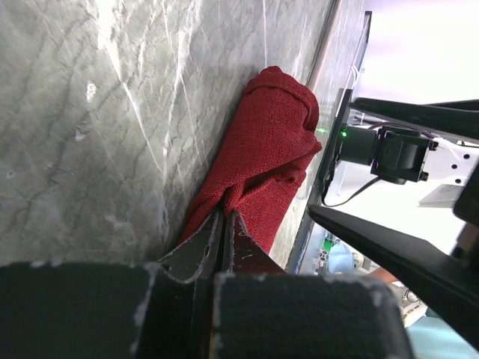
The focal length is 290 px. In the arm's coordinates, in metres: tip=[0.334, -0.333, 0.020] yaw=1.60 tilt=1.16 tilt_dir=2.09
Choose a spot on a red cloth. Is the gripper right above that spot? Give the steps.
Red cloth: pixel (257, 173)
Where the gripper would land: (226, 216)
Error right in the picture ~ 0.005 m
Error up in the picture ~ 0.025 m
Picture right, in the arm's axes = (cos(yaw), sin(yaw)) = (cos(1.60), sin(1.60)) = (-0.029, 1.000)
Picture up, in the arm's axes = (-sin(yaw), cos(yaw)) = (-1.000, -0.029)
Move = error right * picture right + error up * picture up = 0.005 * (-0.029, 1.000) + 0.025 * (-1.000, -0.029) = (-0.025, 0.004) m
New position = tip + move = (0.334, -0.333) + (-0.025, 0.004) = (0.309, -0.329) m
Distance to move = sqrt((-0.025)**2 + 0.004**2) = 0.025 m
Lined up (within 0.02 m)? 0.025 >= 0.02, so no
